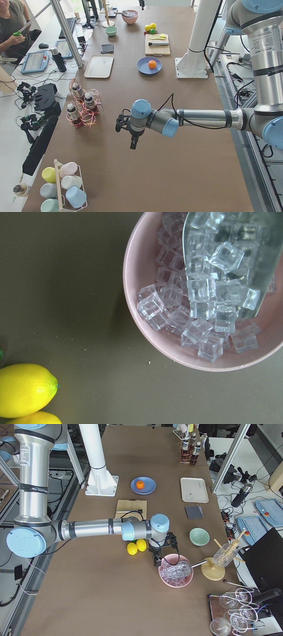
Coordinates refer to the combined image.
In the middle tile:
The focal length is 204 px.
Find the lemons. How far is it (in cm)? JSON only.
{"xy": [26, 389], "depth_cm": 25.5}
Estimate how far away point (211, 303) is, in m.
0.226
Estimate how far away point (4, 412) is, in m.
0.252
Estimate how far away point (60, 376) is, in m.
0.315
